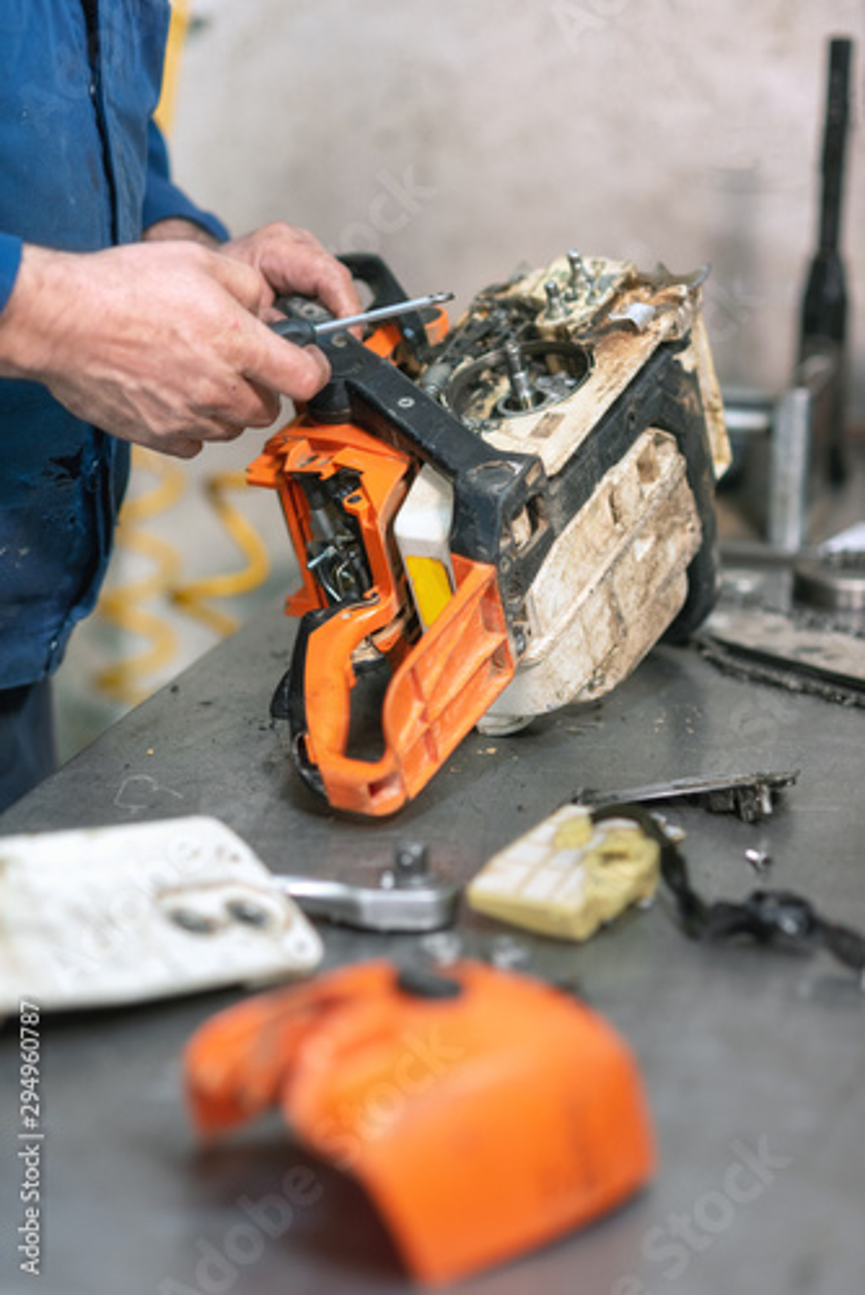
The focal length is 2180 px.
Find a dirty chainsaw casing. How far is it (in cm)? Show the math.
Location: (493, 514)
Edge pixels: (306, 778), (664, 270)
Size in pixels = √((664 - 306)² + (778 - 270)²) = 621 px
Physical size ≈ 33.5 cm
Depth = focal length × physical size / size in pixels = 2180 × 33.5 / 621 = 117.6 cm
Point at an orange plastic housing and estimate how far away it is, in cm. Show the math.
Location: (441, 1102)
Edge pixels: (192, 1039), (653, 1159)
Size in pixels = √((653 - 192)² + (1159 - 1039)²) = 476 px
Physical size ≈ 18.4 cm
Depth = focal length × physical size / size in pixels = 2180 × 18.4 / 476 = 84.3 cm
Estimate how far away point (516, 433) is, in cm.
117.1
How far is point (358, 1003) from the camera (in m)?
0.877
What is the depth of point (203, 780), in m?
1.186
